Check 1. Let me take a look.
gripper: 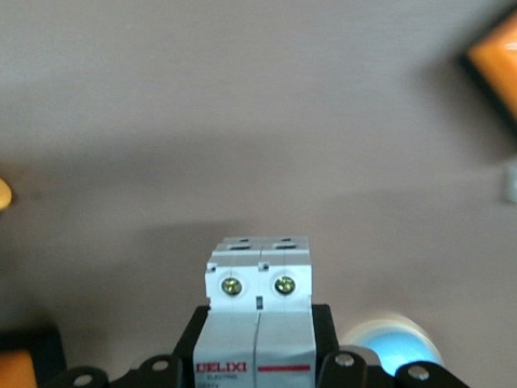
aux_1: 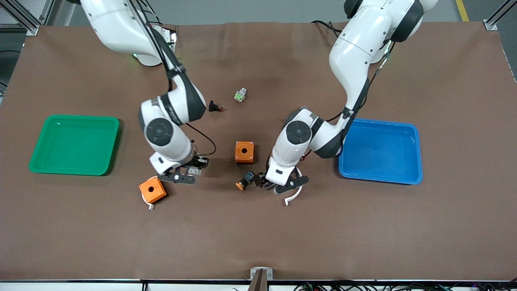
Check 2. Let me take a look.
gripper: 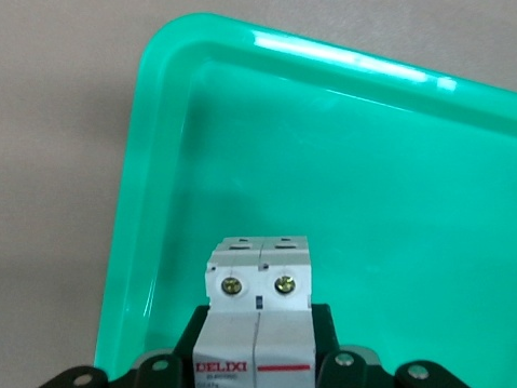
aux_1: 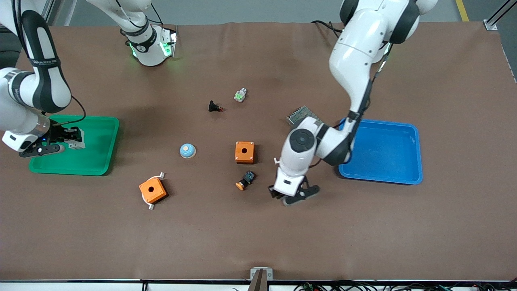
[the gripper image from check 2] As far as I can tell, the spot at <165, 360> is 12.2 cm from the camera.
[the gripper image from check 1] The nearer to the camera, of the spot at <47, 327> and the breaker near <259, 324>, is the breaker near <259, 324>.
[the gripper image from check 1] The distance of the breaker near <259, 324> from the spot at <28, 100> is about 20.9 cm.
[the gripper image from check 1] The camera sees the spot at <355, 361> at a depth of 11.6 cm.
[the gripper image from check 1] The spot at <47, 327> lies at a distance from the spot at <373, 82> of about 26.4 cm.
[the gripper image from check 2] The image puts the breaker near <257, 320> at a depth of 14.0 cm.
